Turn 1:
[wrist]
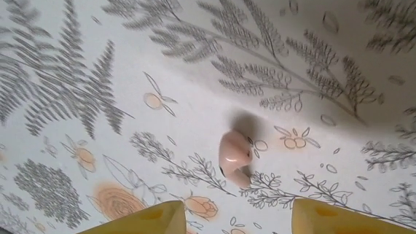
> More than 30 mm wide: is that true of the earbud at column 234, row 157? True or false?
false
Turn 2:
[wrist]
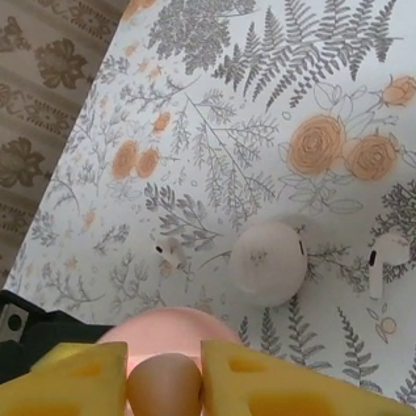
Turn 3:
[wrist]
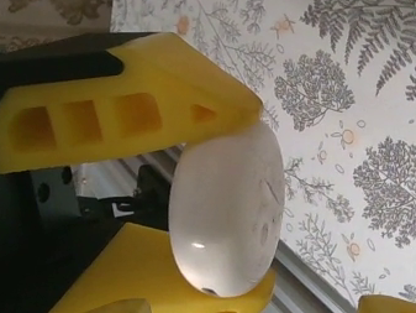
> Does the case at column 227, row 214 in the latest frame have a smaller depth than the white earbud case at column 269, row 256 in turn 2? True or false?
true
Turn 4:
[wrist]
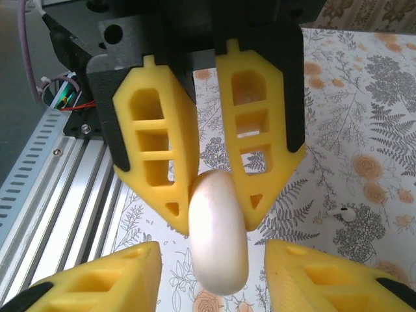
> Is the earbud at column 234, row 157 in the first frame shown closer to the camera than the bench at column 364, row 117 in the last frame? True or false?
true
